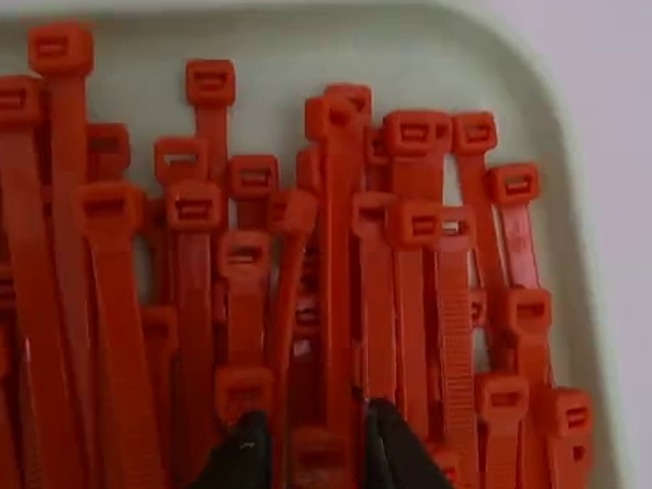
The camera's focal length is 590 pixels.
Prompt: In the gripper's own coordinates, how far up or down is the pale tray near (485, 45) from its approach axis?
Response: 0.053m up

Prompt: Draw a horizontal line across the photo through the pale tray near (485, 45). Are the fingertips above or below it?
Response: below

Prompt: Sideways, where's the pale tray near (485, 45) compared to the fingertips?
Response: 0.034m to the right

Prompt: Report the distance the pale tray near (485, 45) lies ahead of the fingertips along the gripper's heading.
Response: 0.055m

